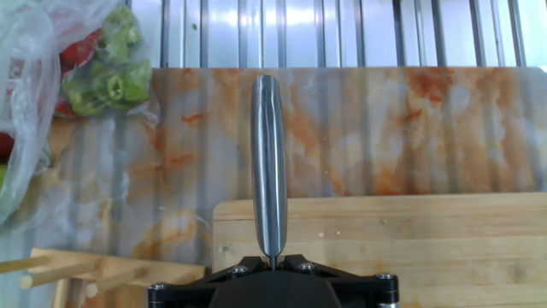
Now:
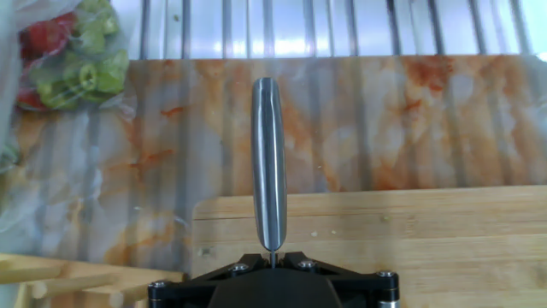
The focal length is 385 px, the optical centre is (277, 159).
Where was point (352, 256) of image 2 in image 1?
[355, 254]
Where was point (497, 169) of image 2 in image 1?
[485, 176]
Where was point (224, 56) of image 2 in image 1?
[240, 66]
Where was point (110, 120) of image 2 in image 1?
[135, 126]
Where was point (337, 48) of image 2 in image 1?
[345, 59]
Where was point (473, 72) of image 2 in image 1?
[470, 84]
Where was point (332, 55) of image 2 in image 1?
[341, 65]
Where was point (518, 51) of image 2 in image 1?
[514, 63]
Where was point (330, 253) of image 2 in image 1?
[335, 251]
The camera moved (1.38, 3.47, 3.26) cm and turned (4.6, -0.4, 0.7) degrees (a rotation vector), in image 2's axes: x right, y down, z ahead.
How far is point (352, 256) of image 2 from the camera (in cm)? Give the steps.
In image 1: (355, 254)
Lens distortion: small
Corrected for the turn = (355, 254) rotated by (-4.6, 0.4, -0.7) degrees = (361, 287)
Parallax in y = 287 - 256 = 31 px
Pixels from centre = 287 - 159 = 128 px
Depth = (focal length * move down - pixels from centre * move ahead) / parallax = (385 * 3.47 - 128 * 3.26) / 31 = (1335.95 - 417.28) / 31 = 918.67 / 31 = 29.6 cm
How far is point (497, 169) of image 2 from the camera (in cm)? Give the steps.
In image 1: (485, 176)
Lens distortion: small
Corrected for the turn = (485, 176) rotated by (-4.6, 0.4, -0.7) degrees = (490, 205)
Parallax in y = 205 - 169 = 36 px
Pixels from centre = 205 - 159 = 46 px
Depth = (focal length * move down - pixels from centre * move ahead) / parallax = (385 * 3.47 - 46 * 3.26) / 36 = (1335.95 - 149.96) / 36 = 1185.99 / 36 = 32.9 cm
